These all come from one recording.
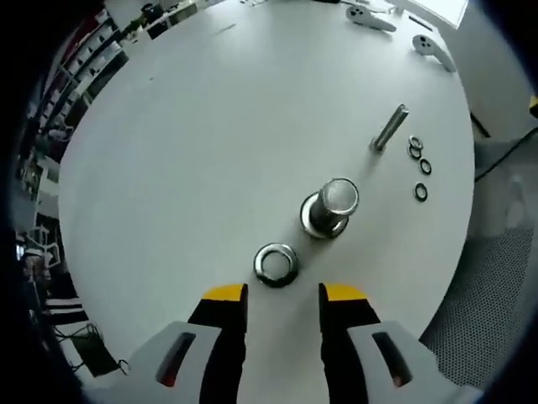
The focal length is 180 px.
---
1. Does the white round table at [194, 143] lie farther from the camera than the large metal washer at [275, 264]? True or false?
true
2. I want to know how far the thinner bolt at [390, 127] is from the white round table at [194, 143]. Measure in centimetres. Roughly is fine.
~19 centimeters
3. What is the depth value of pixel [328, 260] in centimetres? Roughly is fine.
~13 centimeters
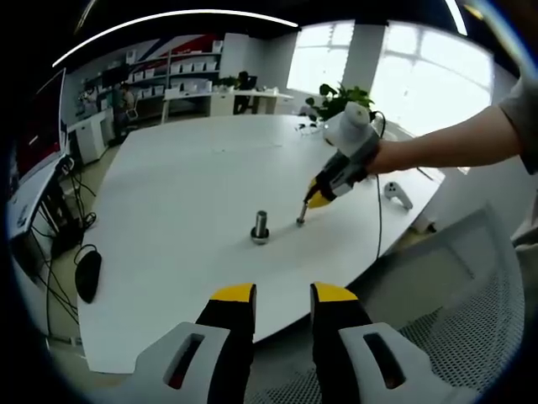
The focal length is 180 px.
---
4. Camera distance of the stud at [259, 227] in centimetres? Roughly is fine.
~31 centimeters
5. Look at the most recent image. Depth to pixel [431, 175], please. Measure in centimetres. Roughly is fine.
~100 centimeters
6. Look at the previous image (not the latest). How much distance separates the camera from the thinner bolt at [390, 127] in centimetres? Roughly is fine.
~11 centimeters
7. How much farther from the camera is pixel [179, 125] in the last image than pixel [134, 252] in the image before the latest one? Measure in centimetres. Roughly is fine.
70 centimeters
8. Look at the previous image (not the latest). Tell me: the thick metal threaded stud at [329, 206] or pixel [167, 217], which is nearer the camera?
the thick metal threaded stud at [329, 206]
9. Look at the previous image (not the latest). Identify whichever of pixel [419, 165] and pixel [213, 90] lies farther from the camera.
pixel [213, 90]
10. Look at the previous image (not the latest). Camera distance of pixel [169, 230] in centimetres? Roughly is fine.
~15 centimeters
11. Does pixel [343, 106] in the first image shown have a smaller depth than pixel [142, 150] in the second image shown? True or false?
true
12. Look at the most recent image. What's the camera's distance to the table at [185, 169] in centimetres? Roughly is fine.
~50 centimeters
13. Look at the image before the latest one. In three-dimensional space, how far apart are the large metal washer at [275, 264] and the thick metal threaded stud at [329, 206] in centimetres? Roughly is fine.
~8 centimeters
